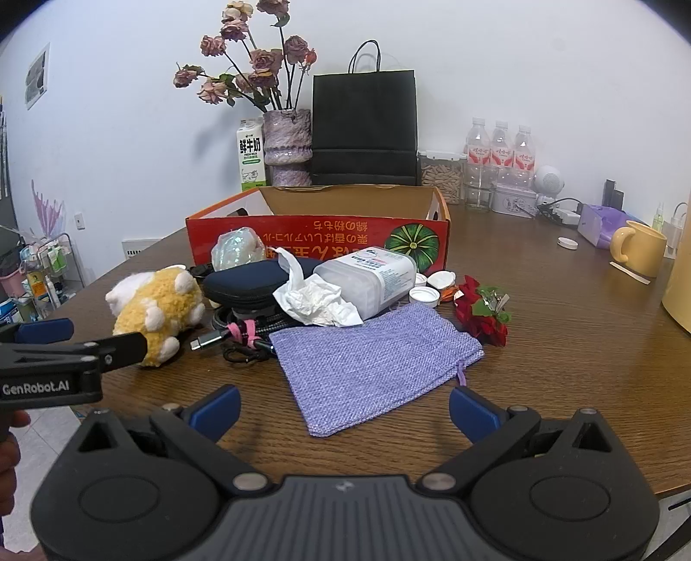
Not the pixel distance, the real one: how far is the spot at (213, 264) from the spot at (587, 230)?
27.1 inches
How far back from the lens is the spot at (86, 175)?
41.5 inches
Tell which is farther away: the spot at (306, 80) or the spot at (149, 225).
the spot at (149, 225)
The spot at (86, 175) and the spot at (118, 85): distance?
19.1 inches
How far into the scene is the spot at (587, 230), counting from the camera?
20.5 inches
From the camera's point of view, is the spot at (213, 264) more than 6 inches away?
yes
